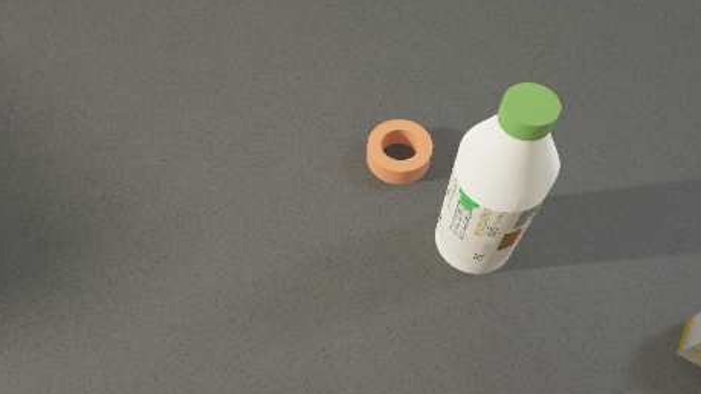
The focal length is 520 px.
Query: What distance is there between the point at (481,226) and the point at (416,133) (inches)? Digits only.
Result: 5
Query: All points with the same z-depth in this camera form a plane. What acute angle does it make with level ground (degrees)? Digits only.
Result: 31
